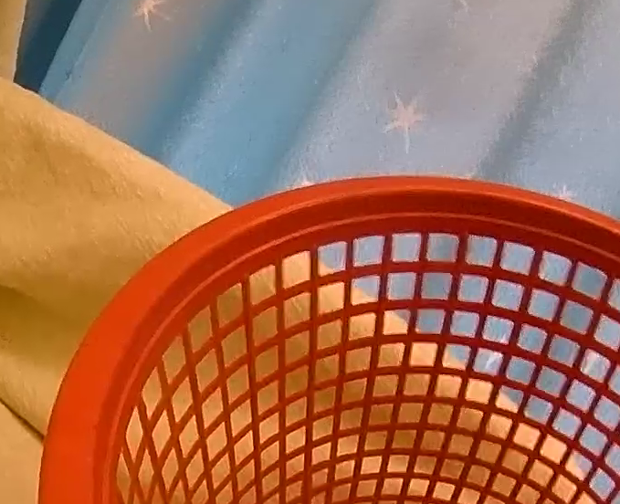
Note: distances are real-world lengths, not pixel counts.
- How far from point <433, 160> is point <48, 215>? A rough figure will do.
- Roughly 9 inches.
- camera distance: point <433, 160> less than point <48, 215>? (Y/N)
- N.
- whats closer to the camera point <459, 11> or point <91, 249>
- Point <91, 249>.
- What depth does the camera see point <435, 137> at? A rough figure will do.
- Roughly 16 inches.
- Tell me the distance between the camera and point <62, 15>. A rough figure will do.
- Roughly 22 inches.
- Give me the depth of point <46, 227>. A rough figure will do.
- Roughly 12 inches.
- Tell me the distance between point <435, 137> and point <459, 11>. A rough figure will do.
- Roughly 3 inches.
